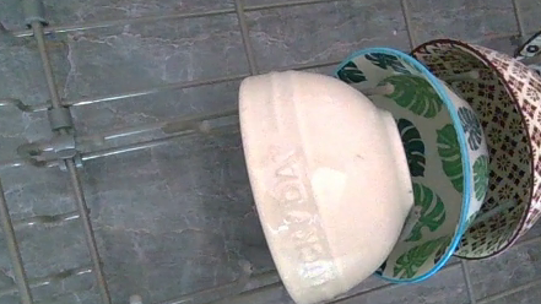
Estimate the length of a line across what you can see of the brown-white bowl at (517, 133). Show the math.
Physical size ≈ 9.0 cm
Edge pixels: (480, 46), (521, 236)
Size in the image = √((521 - 480)² + (236 - 46)²) = 194 px
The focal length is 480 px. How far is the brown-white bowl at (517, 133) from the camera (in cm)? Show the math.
Distance = focal length · physical size / size in the image = 480 · 9.0 / 194 = 22.3 cm
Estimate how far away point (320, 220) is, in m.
0.188
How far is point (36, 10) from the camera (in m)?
0.246
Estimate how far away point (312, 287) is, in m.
0.203
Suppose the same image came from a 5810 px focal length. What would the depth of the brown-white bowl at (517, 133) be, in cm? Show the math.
Distance = focal length · physical size / size in the image = 5810 · 9.0 / 194 = 269.5 cm
